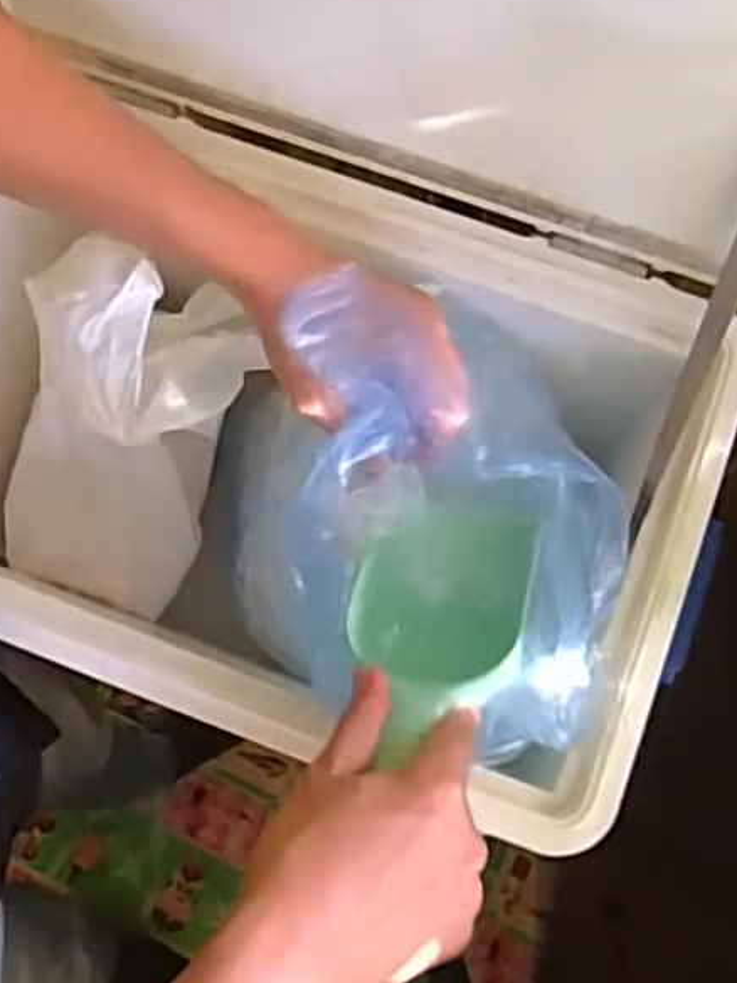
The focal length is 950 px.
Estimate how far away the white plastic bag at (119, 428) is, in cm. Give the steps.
Opposite edges: (153, 262), (36, 581)
True span: about 20.9 cm
Span in pixels = sqrt((153 - 36)^2 + (581 - 262)^2) = 340 px
Depth = focal length * true span / span in pixels = 950 * 20.9 / 340 = 58.4 cm
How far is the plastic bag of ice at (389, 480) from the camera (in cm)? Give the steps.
Opposite edges: (484, 318), (484, 765)
True span: about 23.8 cm
Span in pixels = 765 - 318 = 447 px
Depth = focal length * true span / span in pixels = 950 * 23.8 / 447 = 50.6 cm
